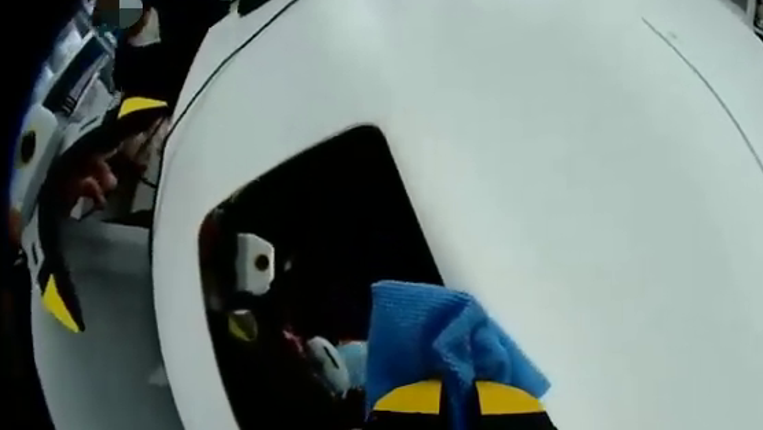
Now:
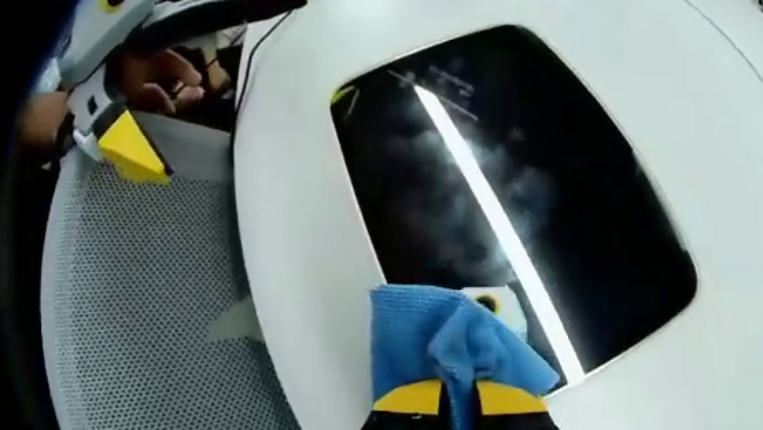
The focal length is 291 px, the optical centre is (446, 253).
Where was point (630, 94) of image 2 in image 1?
[495, 223]
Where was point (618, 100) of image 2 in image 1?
[468, 240]
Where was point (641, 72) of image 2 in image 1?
[532, 175]
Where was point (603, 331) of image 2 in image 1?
out of view
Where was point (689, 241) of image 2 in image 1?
out of view
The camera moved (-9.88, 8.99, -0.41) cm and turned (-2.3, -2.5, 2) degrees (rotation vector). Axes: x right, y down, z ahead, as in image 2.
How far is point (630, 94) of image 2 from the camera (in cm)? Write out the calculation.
In image 1: (495, 223)
Lens distortion: too large to triangulate
Depth by eye ≈ 15.2 cm
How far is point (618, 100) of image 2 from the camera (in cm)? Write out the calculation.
In image 1: (468, 240)
Lens distortion: too large to triangulate
Depth by eye ≈ 15.2 cm
